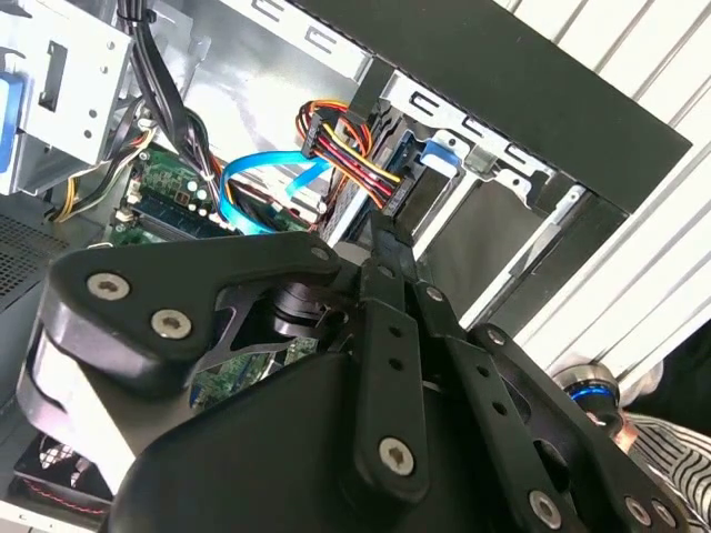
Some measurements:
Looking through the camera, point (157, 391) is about seven centimetres away.
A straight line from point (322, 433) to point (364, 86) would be fourteen centimetres long.
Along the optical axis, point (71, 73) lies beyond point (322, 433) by eleven centimetres.
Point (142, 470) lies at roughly five centimetres from the camera.
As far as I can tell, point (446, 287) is thirty-two centimetres from the camera.
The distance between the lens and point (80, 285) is seven centimetres.
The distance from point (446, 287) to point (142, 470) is twenty-eight centimetres.
